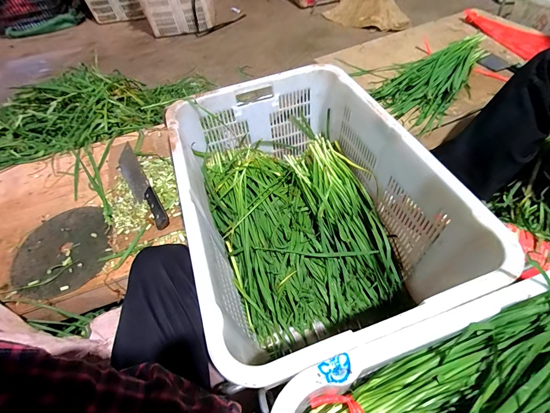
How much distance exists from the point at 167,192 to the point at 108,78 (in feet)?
1.774

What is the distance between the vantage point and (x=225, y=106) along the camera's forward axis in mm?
752

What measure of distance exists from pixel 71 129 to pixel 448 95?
1.036 m

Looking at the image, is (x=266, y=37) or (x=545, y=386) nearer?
(x=545, y=386)

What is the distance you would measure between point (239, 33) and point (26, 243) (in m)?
1.467

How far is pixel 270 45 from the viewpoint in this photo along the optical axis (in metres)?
1.450

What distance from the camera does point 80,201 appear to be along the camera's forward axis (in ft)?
2.178

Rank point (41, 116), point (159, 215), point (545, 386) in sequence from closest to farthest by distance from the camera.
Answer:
point (545, 386) → point (159, 215) → point (41, 116)

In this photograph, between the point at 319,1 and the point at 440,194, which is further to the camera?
the point at 319,1

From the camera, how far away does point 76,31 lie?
1771mm

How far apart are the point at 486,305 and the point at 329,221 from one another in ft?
1.258

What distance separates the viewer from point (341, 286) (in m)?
0.697

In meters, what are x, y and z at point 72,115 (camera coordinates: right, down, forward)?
(-0.594, -0.267, 0.846)

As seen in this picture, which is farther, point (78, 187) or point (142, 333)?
point (78, 187)

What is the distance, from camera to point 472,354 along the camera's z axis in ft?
1.196

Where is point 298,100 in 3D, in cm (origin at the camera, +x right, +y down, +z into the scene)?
(6.6, -29.7, 80.6)

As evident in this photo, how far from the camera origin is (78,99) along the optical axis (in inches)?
33.60

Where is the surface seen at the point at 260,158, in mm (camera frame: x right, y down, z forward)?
(-42, -141, 844)

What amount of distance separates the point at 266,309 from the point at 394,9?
1640 mm

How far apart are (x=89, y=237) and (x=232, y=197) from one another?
32.4 centimetres

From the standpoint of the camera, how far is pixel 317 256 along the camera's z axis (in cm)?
69.9

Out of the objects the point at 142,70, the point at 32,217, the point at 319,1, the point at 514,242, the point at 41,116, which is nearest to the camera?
the point at 514,242

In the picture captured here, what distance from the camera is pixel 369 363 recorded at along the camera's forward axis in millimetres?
341
